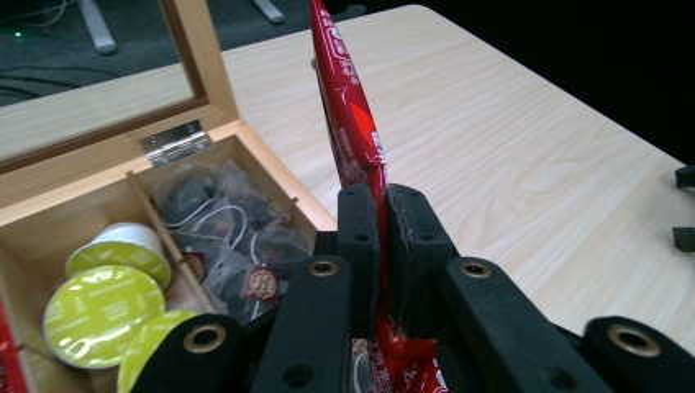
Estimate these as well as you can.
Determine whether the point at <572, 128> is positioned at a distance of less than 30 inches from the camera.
yes

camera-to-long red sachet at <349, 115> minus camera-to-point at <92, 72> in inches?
-50.1 inches

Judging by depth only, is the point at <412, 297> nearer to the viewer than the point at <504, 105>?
yes

